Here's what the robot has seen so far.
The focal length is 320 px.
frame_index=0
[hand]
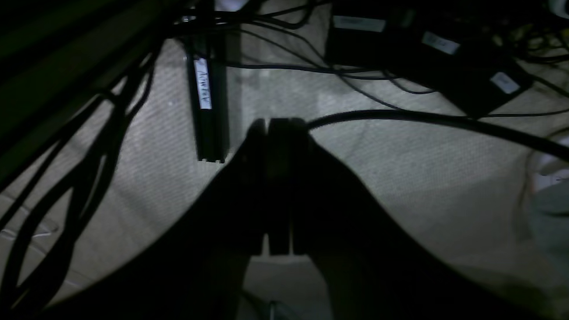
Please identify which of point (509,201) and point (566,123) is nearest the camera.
point (566,123)

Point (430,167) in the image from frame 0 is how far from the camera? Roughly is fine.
around 0.69 metres

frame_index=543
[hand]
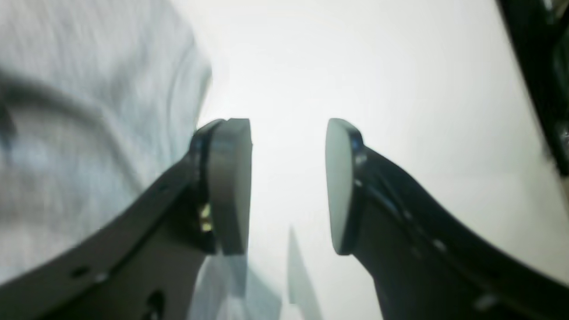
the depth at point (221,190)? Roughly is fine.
around 0.09 metres

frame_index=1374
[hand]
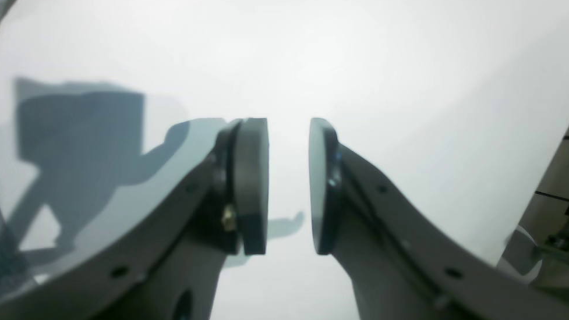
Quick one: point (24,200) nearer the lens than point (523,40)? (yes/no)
yes

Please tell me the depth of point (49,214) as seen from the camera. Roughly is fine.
around 0.14 metres

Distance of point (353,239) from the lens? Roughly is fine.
around 0.08 metres

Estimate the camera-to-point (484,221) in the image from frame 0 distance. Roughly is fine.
around 0.77 metres

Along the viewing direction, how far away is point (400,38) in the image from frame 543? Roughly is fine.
around 0.28 metres

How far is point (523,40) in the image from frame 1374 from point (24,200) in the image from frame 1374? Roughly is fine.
around 0.32 metres

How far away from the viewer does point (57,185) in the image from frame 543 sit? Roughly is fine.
around 0.20 metres

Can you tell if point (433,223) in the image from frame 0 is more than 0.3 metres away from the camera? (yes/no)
yes

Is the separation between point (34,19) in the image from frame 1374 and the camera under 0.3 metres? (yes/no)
yes

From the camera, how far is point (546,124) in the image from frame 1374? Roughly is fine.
around 0.29 metres

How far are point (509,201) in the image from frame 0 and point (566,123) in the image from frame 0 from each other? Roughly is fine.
around 0.22 metres

